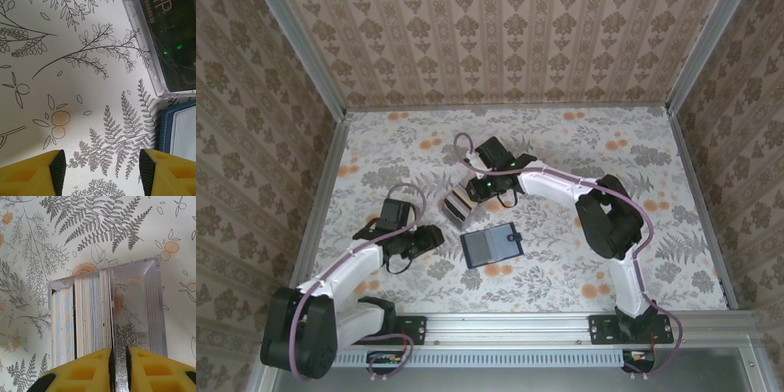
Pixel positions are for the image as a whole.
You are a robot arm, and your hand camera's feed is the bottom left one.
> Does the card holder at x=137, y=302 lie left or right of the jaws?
The card holder at x=137, y=302? right.
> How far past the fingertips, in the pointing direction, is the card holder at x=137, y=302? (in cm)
Approx. 7.2 cm.
